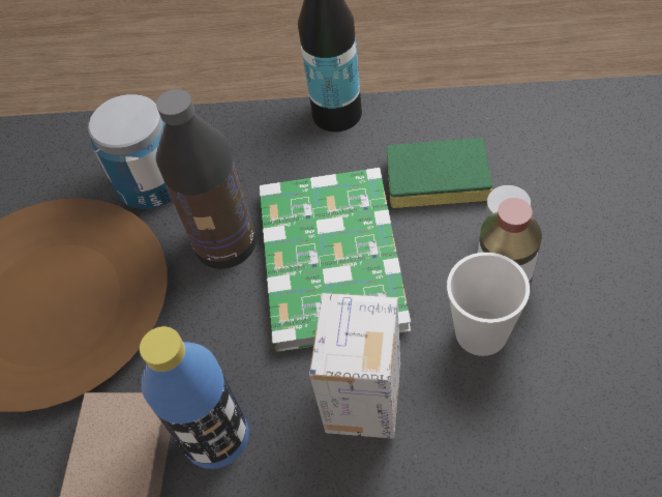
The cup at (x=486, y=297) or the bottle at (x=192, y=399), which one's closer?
the bottle
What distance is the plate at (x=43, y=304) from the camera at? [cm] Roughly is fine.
81 cm
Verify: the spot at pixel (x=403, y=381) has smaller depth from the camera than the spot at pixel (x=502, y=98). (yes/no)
yes
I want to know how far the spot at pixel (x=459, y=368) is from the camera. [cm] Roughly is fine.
73 cm
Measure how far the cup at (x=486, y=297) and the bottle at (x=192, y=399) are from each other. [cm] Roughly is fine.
30 cm
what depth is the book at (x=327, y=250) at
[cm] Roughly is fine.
80 cm
